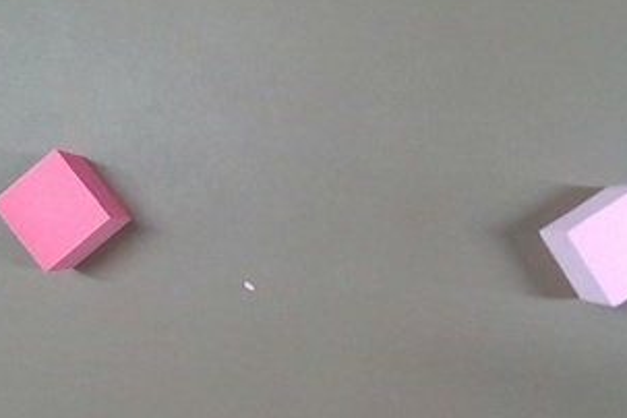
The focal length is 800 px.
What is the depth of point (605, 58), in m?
0.575
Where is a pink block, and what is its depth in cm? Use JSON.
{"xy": [613, 245], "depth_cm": 52.0}
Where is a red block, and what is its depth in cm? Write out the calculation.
Position in the image: (63, 212)
Edge pixels: (22, 242), (101, 178)
Size in pixels = sqrt((101 - 22)^2 + (242 - 178)^2) = 102 px
True size: about 7.2 cm
Distance from the camera = focal length * true size / size in pixels = 800 * 7.2 / 102 = 56.5 cm
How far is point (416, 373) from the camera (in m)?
0.597
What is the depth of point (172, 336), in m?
0.603
